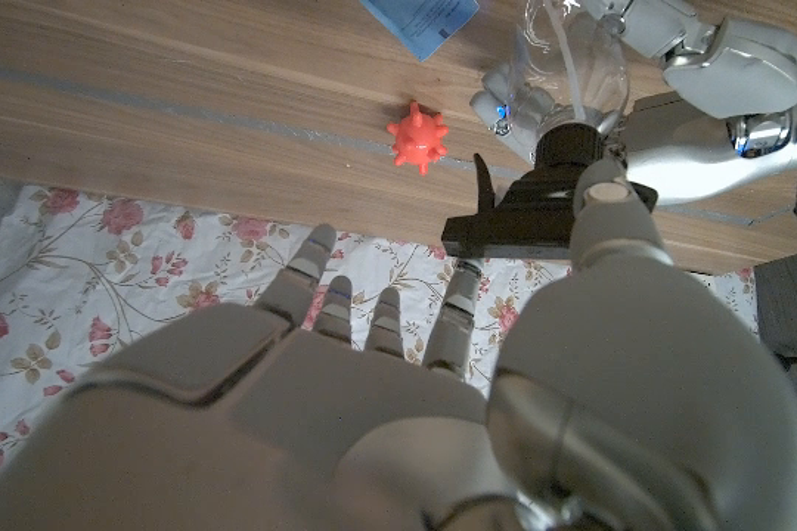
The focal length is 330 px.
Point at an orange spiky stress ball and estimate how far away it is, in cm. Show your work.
Location: (421, 130)
Edges: (400, 121), (438, 158)
Span in the image = √((438 − 400)² + (158 − 121)²) = 53 px
Real span ≈ 5.3 cm
Distance = focal length × real span ÷ span in the image = 330 × 5.3 ÷ 53 = 33.0 cm
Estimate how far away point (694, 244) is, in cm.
64.0
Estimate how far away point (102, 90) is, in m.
0.35
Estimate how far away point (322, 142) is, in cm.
41.4
